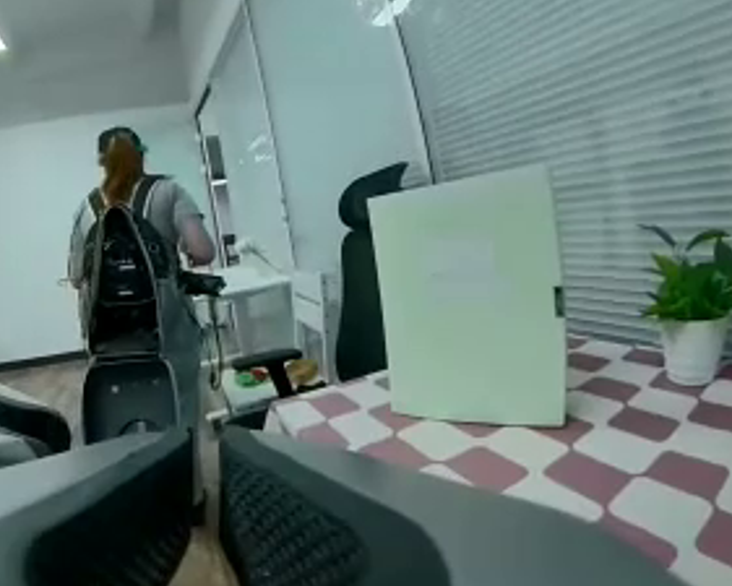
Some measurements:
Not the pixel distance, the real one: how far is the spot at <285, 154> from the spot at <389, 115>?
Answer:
Approximately 86.7 cm
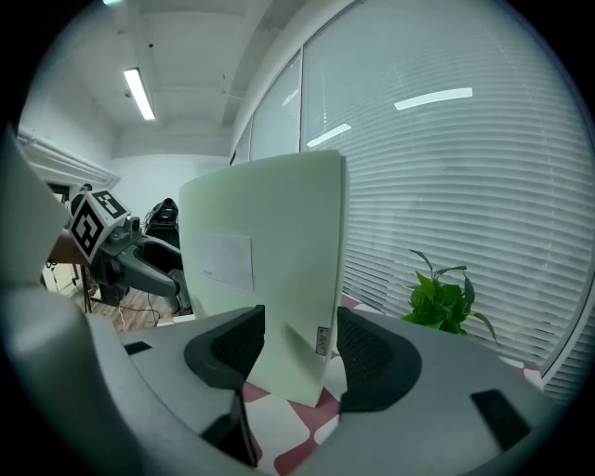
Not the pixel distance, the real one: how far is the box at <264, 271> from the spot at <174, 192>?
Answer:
Approximately 376.2 cm
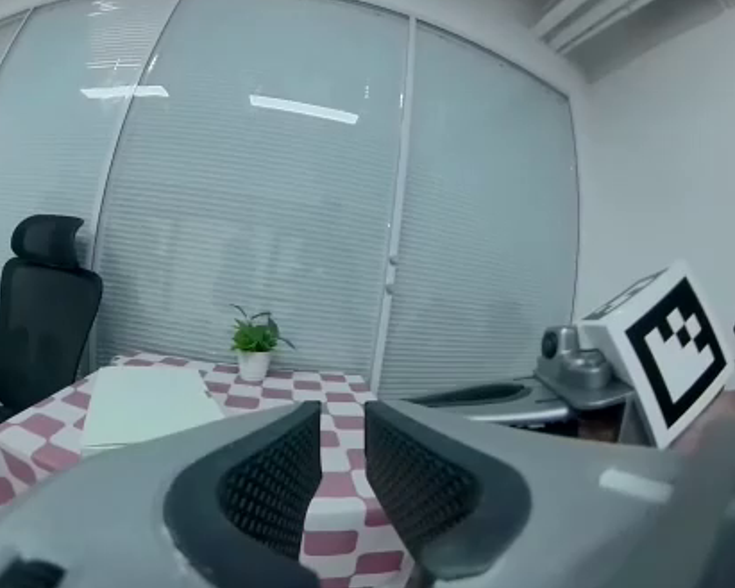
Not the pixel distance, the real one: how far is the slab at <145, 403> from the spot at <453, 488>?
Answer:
Approximately 60.7 cm
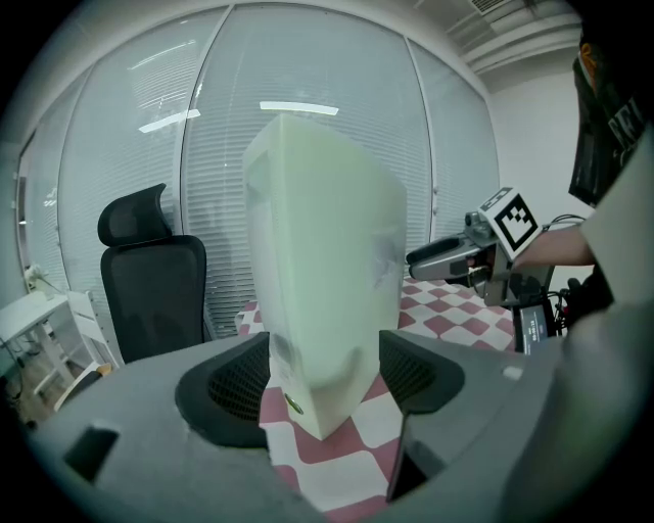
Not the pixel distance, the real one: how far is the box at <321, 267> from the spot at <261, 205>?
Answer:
Approximately 4.4 cm
